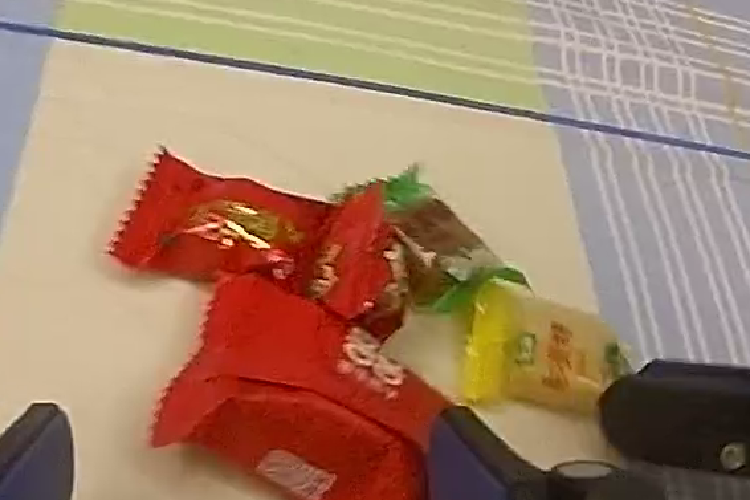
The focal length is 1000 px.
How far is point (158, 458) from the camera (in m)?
0.194
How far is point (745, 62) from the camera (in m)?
0.339
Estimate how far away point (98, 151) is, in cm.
24.8
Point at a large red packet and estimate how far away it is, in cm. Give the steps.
Pixel: (284, 389)
Opposite edges: (296, 499), (381, 345)
Apparent span = sqrt((381 - 296)^2 + (499 - 345)^2) = 176 px
Real span: about 3.5 cm
Distance from the camera = focal length * real span / apparent span = 1000 * 3.5 / 176 = 19.9 cm
